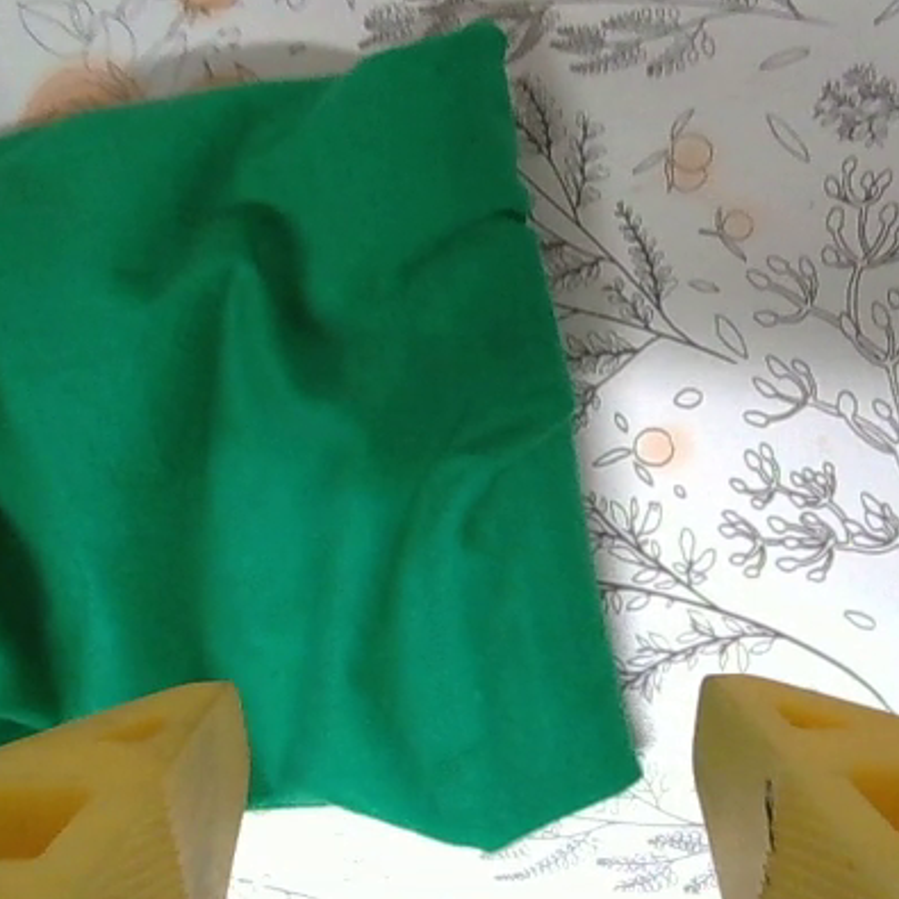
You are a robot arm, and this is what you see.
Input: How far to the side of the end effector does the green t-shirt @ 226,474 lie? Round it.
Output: Left: 5 centimetres
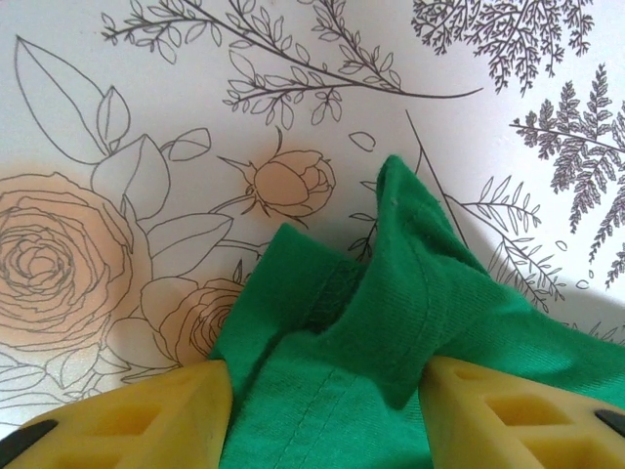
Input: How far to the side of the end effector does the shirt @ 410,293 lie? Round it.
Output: Right: 2 centimetres
